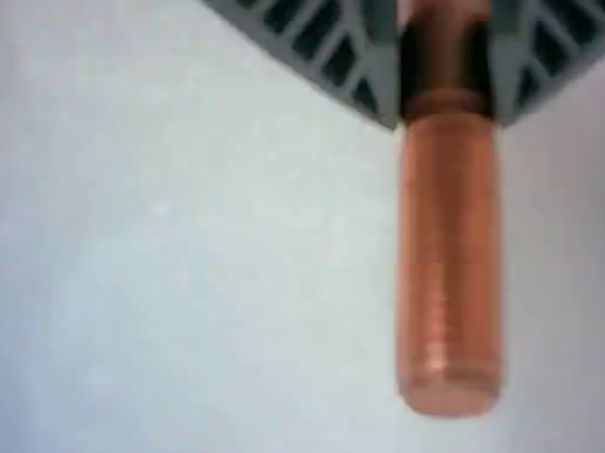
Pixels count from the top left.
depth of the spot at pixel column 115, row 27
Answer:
4.4 inches
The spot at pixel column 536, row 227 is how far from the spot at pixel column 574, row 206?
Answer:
0.4 inches
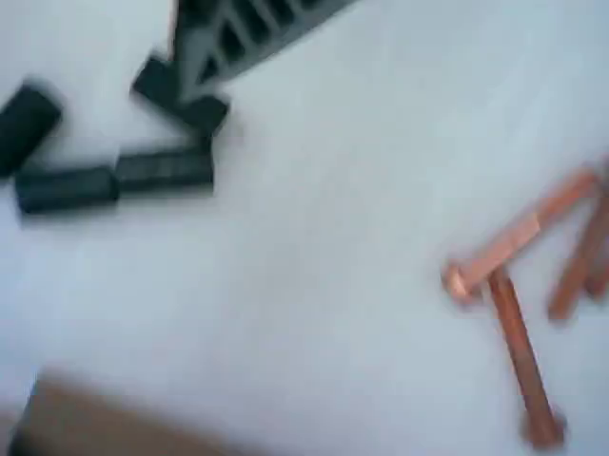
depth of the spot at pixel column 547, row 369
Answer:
12.4 inches
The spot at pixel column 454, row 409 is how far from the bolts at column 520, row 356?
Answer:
2.4 inches
